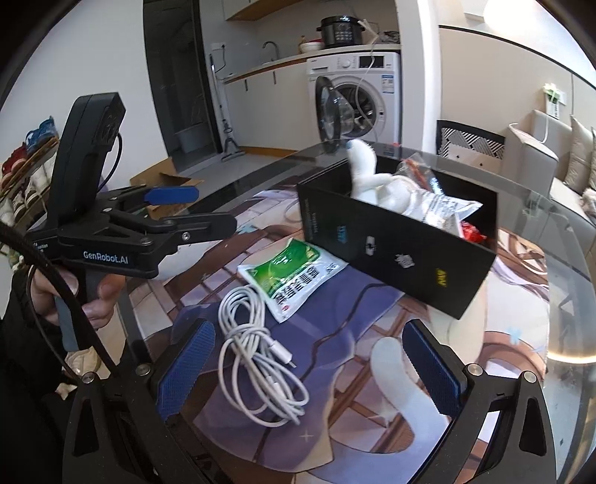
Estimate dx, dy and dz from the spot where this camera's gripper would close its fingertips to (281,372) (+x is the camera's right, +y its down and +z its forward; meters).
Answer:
(-0.021, 0.043, 0.015)

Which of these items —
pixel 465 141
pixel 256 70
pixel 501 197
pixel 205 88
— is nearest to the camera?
pixel 501 197

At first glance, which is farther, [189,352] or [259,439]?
[259,439]

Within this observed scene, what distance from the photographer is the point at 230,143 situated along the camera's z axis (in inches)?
82.86

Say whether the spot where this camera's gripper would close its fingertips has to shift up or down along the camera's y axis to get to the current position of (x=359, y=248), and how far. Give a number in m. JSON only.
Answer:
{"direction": "up", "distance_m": 0.045}

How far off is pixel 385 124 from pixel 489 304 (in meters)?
1.25

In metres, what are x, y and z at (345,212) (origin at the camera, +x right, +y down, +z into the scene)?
(0.031, -0.038, 0.186)

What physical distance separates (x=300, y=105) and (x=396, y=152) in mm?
1309

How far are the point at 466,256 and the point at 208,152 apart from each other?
2790 mm

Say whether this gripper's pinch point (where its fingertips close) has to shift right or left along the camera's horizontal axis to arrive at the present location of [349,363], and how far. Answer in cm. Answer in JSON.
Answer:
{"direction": "right", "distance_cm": 2.7}

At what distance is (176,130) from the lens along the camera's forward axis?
7.197 ft

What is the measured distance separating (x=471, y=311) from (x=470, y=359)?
0.05 m

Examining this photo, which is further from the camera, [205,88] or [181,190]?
[205,88]

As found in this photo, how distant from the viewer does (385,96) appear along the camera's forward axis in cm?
96.5

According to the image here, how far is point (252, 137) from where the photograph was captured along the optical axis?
78.75 inches

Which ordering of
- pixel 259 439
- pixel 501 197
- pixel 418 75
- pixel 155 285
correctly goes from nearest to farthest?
1. pixel 259 439
2. pixel 155 285
3. pixel 501 197
4. pixel 418 75

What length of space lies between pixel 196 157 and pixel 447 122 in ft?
8.38

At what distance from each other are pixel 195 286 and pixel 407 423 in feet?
0.75

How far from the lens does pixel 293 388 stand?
5.38 inches

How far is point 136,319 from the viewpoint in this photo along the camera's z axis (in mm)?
191

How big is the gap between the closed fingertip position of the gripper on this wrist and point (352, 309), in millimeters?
65

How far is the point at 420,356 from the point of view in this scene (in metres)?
0.09

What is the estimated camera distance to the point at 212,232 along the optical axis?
0.457 feet

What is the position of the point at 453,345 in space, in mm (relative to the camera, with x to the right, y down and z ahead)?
(113, 68, 143)

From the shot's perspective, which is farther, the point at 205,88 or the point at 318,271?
the point at 205,88

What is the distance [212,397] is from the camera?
0.440 ft

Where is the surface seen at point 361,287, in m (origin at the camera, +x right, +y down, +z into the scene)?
(0.047, 0.026, 0.200)
